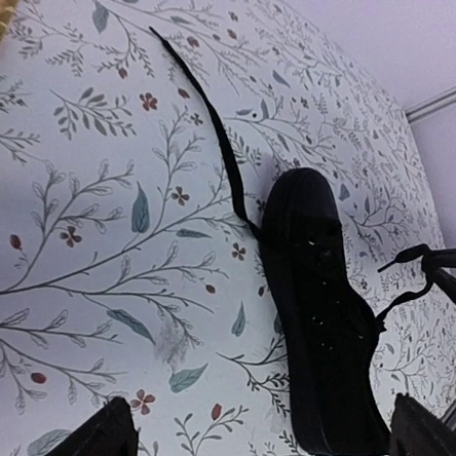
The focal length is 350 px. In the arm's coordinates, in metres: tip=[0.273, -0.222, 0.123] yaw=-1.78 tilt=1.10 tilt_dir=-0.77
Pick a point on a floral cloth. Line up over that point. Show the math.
Floral cloth: at (99, 271)
Going straight down, the gripper lands at: (110, 395)
Offset right in the image: about -0.016 m
Offset up in the image: about 0.068 m
Image right, in the arm's axes = (cos(yaw), sin(yaw)) = (cos(-1.78), sin(-1.78)) = (-0.208, -0.978)
Image up, in the arm's axes = (-sin(yaw), cos(yaw)) = (0.978, -0.208)
Move = offset right * image right + offset up * image up = -0.016 * (-0.208, -0.978) + 0.068 * (0.978, -0.208) = (0.070, 0.002) m
Target = tip + move = (0.273, -0.222) + (0.070, 0.002) = (0.343, -0.220) m
Distance to move = sqrt(0.070^2 + 0.002^2) = 0.070 m
Lined up to begin with (within 0.02 m)? 0.070 >= 0.02, so no
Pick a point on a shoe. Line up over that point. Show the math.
Shoe: at (332, 329)
Going straight down, the gripper lands at: (110, 395)
Offset right in the image: about 0.144 m
Offset up in the image: about 0.052 m
Image right, in the arm's axes = (cos(yaw), sin(yaw)) = (cos(-1.78), sin(-1.78)) = (-0.208, -0.978)
Image up, in the arm's axes = (-sin(yaw), cos(yaw)) = (0.978, -0.208)
Move = offset right * image right + offset up * image up = 0.144 * (-0.208, -0.978) + 0.052 * (0.978, -0.208) = (0.021, -0.152) m
Target = tip + move = (0.273, -0.222) + (0.021, -0.152) = (0.294, -0.374) m
Distance to move = sqrt(0.021^2 + (-0.152)^2) = 0.153 m
Lined up to begin with (within 0.02 m)? 0.153 >= 0.02, so no
